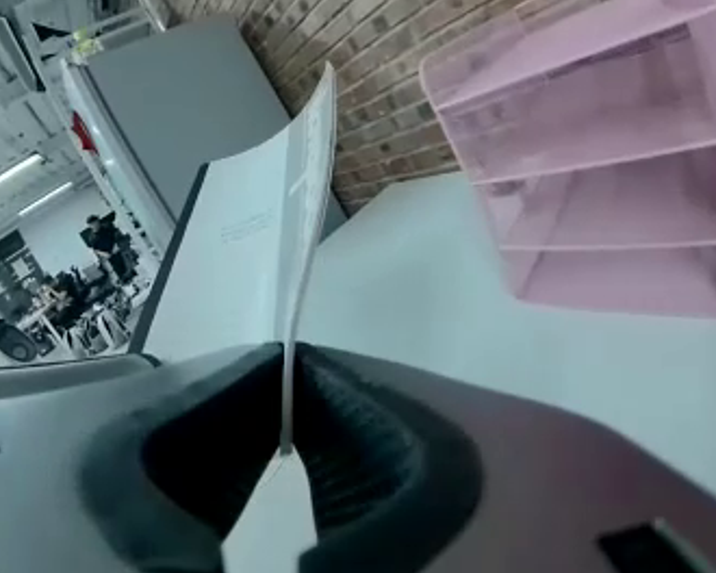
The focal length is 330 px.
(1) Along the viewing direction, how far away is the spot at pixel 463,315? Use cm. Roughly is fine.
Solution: It's about 42 centimeters away.
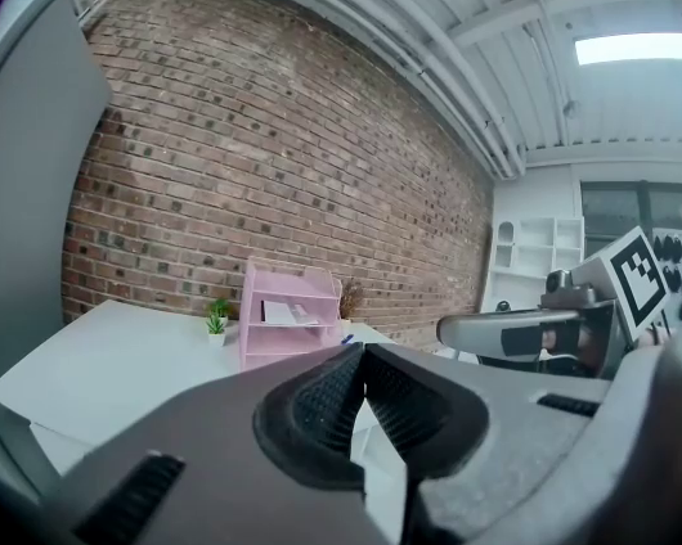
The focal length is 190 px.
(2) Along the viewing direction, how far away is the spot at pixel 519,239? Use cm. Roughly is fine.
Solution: It's about 161 centimeters away.
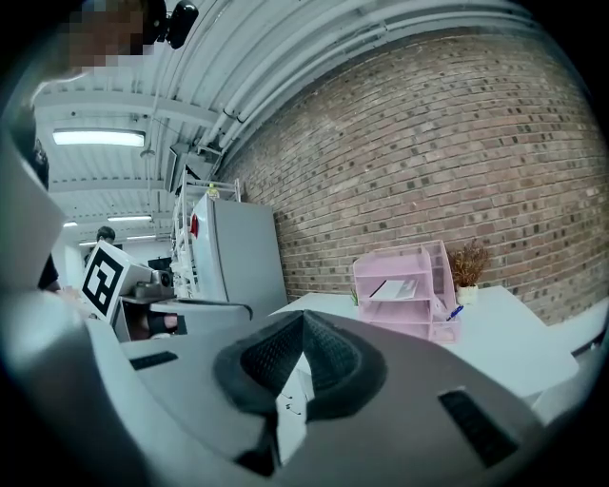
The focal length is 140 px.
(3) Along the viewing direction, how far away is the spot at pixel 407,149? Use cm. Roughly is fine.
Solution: It's about 59 centimeters away.
